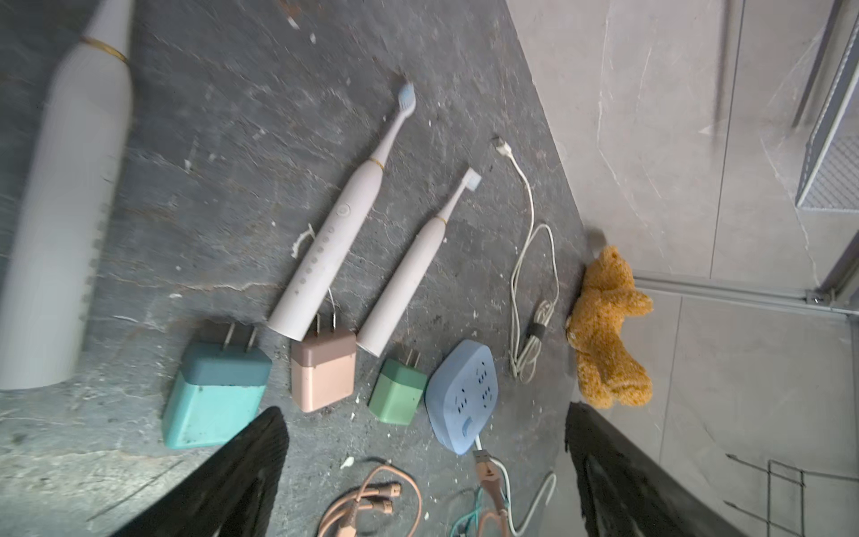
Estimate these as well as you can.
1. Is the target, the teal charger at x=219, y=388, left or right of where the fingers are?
left
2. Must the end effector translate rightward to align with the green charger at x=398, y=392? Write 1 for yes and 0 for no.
0
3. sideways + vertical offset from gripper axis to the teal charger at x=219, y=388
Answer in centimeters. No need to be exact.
12 cm left; 5 cm down
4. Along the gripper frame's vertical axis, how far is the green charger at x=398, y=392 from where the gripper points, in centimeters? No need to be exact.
13 cm down
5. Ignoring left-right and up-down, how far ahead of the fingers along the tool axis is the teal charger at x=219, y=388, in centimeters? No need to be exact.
around 5 cm
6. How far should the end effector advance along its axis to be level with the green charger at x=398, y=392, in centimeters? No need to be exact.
around 12 cm
